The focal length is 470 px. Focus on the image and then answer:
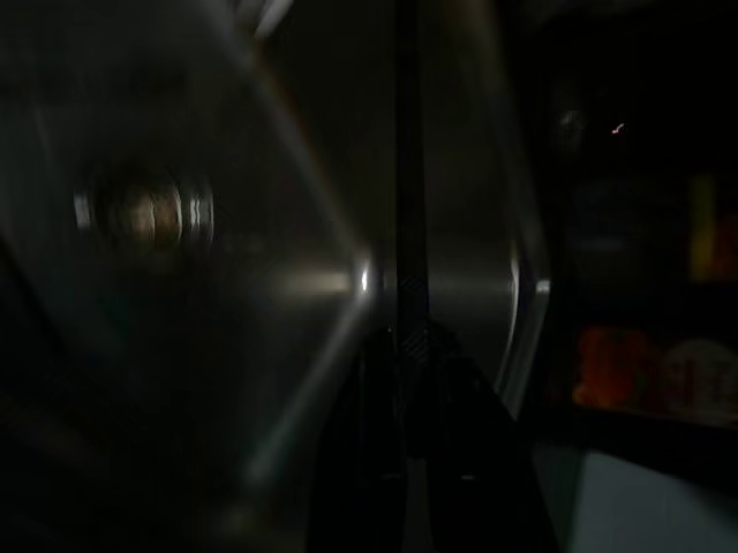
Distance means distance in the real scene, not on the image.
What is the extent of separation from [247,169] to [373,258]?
140 mm

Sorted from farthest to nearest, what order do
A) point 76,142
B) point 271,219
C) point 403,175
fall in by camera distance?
point 271,219
point 76,142
point 403,175

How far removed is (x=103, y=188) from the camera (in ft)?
1.004

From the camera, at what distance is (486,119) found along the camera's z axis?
401 mm

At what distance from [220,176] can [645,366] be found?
1.367 ft

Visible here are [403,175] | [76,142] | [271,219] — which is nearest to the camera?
[403,175]

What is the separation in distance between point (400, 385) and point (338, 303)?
14.38 inches

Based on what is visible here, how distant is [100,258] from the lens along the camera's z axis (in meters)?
0.317

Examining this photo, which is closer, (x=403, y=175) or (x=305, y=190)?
(x=403, y=175)

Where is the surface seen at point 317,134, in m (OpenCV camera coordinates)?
(-0.044, -0.118, 0.408)

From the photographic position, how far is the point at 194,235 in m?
0.369

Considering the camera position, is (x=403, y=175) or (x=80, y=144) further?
(x=80, y=144)

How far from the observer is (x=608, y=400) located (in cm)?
45.0

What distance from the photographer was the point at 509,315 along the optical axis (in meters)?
0.446

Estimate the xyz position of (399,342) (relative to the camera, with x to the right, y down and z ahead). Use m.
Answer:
(0.007, 0.016, 0.100)

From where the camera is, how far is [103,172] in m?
0.302

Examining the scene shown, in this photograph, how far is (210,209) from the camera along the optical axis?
374 millimetres

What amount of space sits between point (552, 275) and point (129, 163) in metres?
0.376

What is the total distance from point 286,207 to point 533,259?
23.9cm

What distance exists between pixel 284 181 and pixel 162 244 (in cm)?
11.5

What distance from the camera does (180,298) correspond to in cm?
34.8

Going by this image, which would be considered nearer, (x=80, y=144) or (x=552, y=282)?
(x=80, y=144)

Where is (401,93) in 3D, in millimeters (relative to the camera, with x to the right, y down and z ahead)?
(10, -53, 140)
